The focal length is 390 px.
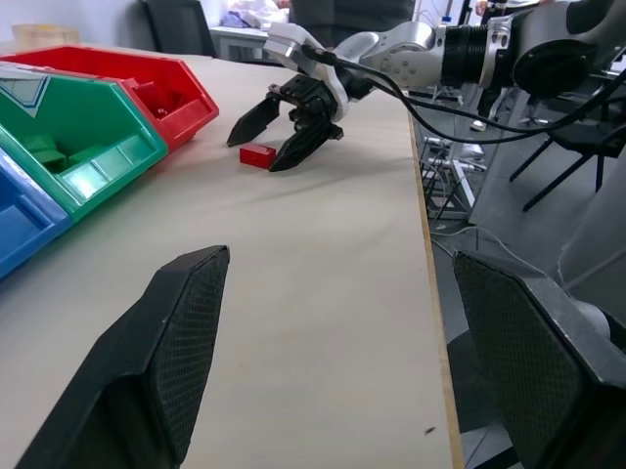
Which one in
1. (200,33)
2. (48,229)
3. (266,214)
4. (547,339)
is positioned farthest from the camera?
(200,33)

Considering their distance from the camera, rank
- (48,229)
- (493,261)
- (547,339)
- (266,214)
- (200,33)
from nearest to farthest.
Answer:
(547,339) → (493,261) → (48,229) → (266,214) → (200,33)

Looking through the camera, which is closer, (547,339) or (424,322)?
(547,339)

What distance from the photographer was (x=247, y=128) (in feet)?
1.379

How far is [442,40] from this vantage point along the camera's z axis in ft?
1.215

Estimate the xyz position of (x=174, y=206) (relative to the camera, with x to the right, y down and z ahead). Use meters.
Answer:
(-0.110, -0.025, 0.311)

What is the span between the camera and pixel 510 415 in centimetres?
7.4

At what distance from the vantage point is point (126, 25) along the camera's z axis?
98.6 cm

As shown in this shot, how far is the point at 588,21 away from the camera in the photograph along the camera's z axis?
0.302 metres

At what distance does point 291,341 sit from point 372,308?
0.054 meters

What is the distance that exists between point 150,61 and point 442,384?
427 millimetres

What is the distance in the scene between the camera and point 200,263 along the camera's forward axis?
3.32 inches

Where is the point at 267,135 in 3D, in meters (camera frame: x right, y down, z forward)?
(-0.051, -0.121, 0.458)

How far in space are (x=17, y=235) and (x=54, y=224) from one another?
0.019 meters

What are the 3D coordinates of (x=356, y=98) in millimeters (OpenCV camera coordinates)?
(50, -153, 422)

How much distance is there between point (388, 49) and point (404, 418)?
342 millimetres

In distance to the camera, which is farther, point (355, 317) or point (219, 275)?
point (355, 317)

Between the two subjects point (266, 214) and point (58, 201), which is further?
point (266, 214)

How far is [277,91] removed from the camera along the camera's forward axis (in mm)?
406

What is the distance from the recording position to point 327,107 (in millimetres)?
384

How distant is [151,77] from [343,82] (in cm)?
21.4

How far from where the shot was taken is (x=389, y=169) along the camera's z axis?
1.326ft

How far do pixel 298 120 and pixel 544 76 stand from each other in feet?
0.750
